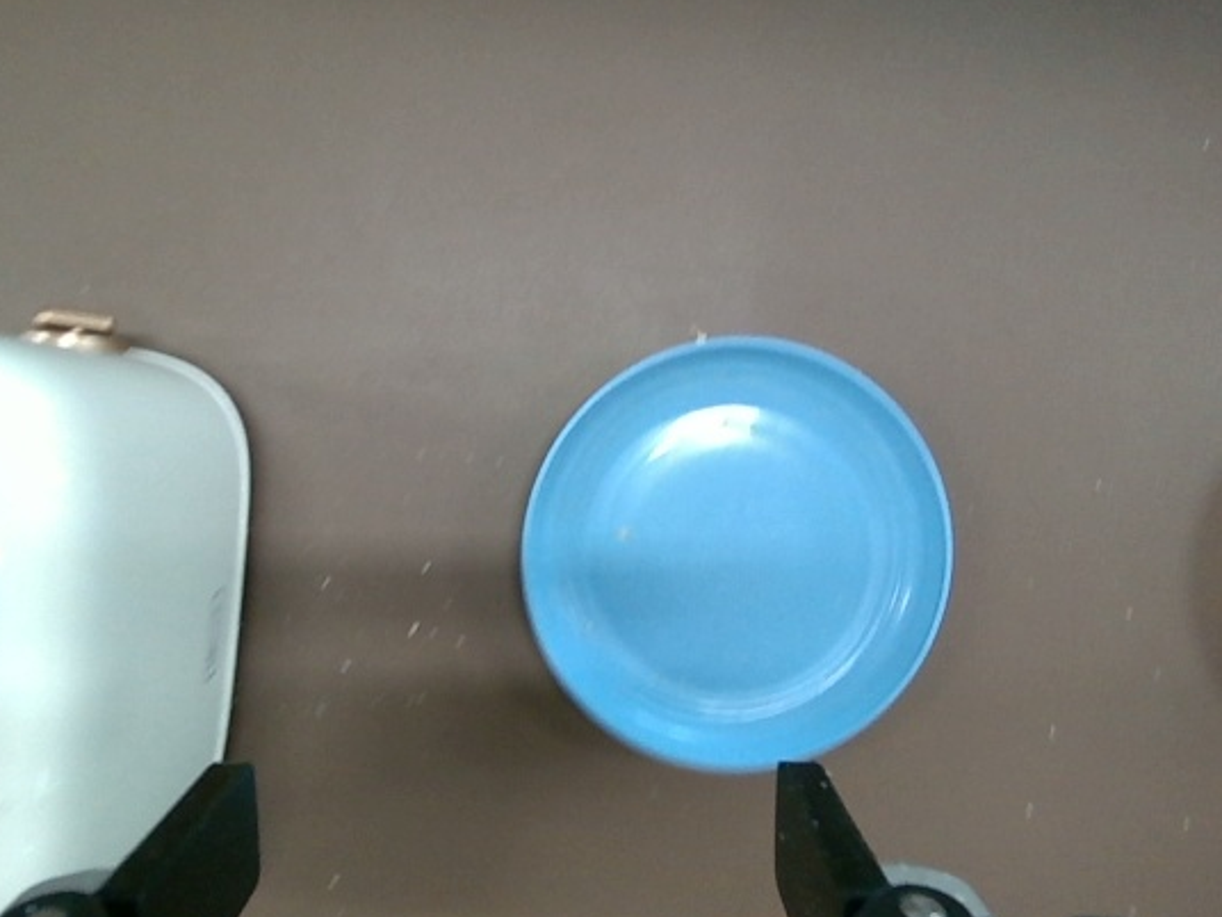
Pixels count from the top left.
**Question:** Which direction, left or right, would you tug the toaster to get it nearer the middle of the image?
(A) left (B) right
**Answer:** B

**Question:** To move the toaster toward the middle of the image, do I slide it right or left?
(A) right (B) left
**Answer:** A

